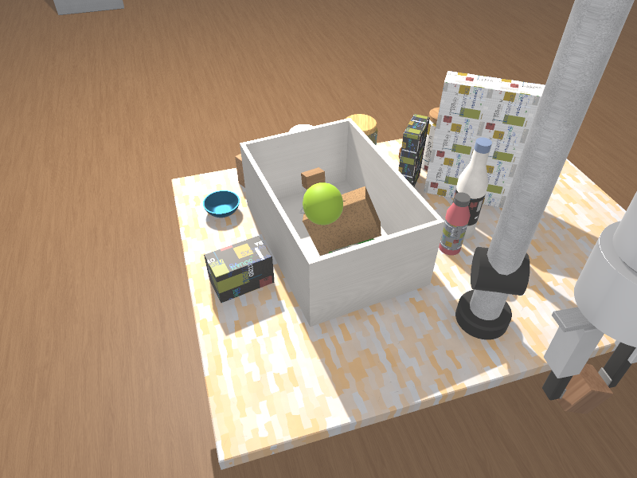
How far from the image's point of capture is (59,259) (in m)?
1.942

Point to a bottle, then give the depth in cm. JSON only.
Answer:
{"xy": [475, 182], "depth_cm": 100.8}

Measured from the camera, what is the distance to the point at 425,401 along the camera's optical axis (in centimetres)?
83.9

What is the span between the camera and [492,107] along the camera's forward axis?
103.1cm

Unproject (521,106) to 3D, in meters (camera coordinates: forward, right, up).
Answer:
(1.011, 0.403, 0.264)

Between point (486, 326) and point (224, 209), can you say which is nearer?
point (486, 326)

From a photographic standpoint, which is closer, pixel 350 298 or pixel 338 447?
pixel 350 298

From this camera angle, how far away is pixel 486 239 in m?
1.111

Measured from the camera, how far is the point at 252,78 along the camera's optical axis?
3002 millimetres

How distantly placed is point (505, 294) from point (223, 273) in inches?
19.64

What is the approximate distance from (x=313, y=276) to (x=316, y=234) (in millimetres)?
191

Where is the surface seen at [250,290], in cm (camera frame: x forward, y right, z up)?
(99.9, -13.4, -10.1)

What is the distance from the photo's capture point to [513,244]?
77.6 centimetres

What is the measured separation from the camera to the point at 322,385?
85.6 centimetres

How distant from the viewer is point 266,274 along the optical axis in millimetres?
992

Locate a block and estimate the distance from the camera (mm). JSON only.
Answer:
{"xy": [312, 178], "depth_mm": 1033}

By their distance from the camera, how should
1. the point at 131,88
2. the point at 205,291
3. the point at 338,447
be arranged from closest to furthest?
the point at 205,291 → the point at 338,447 → the point at 131,88

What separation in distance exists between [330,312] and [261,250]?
178 millimetres

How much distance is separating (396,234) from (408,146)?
331 millimetres
